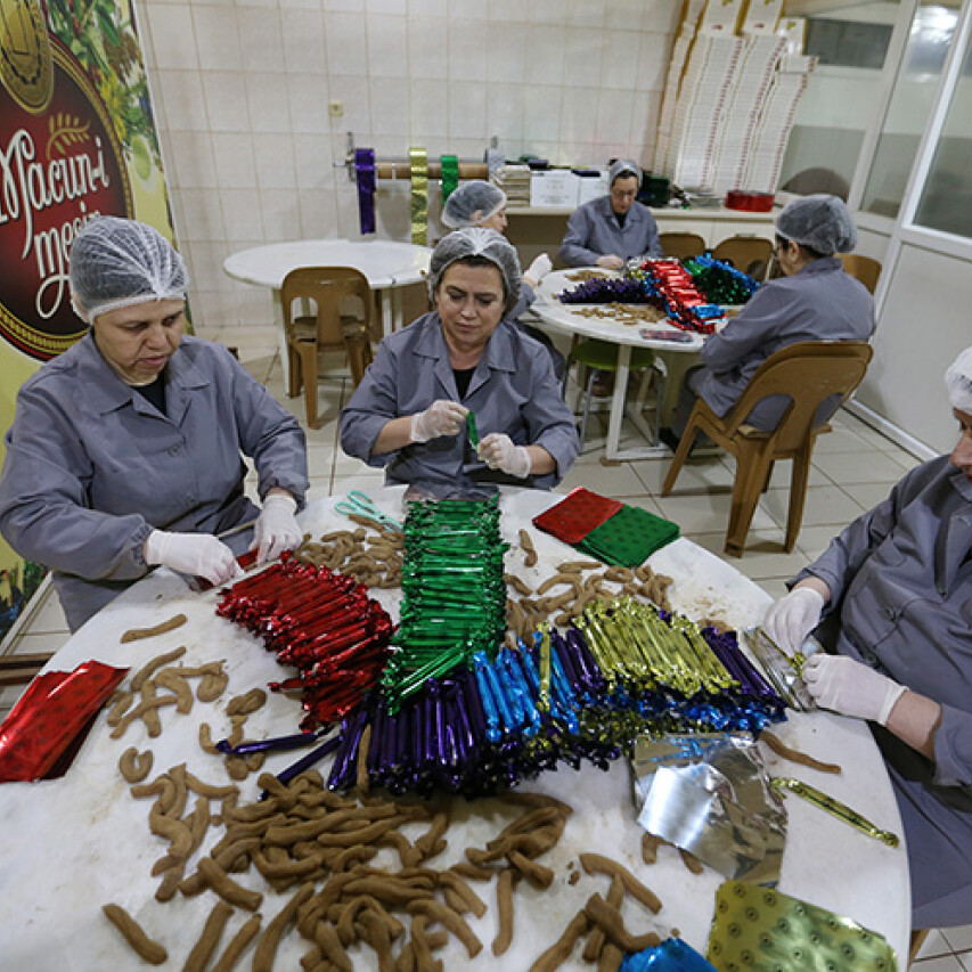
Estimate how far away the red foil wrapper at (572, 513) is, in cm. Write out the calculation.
Edge pixels: (532, 522), (622, 505)
Physical size ~ 25.8 cm
Size in the image = sqrt((622 - 532)**2 + (522 - 505)**2) = 92 px
Focal length ~ 650 px
Depth = focal length * physical size / size in the image = 650 * 25.8 / 92 = 182.3 cm
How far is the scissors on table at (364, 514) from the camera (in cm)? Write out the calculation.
Edge pixels: (340, 500), (402, 530)
Physical size ~ 19.7 cm
Size in the image = sqrt((402 - 340)**2 + (530 - 500)**2) = 69 px
Depth = focal length * physical size / size in the image = 650 * 19.7 / 69 = 185.6 cm
